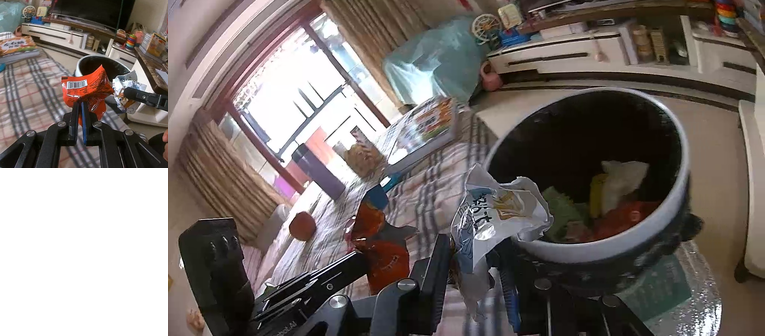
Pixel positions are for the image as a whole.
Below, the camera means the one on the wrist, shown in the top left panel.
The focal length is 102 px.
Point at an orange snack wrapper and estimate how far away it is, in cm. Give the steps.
Position in the image: (86, 86)
Opposite edges: (65, 103), (112, 88)
Span in pixels = sqrt((112 - 65)^2 + (103 - 88)^2) = 49 px
Actual span: about 6.4 cm
Depth = focal length * actual span / span in pixels = 102 * 6.4 / 49 = 13.3 cm
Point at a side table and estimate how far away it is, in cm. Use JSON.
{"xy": [151, 72], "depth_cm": 54.8}
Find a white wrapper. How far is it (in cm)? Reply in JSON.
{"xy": [131, 81], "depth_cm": 17.0}
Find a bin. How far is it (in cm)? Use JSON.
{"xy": [79, 66], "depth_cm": 29.4}
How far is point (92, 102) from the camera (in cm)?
12.9
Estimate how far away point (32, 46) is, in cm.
32.4
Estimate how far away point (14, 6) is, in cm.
120.6
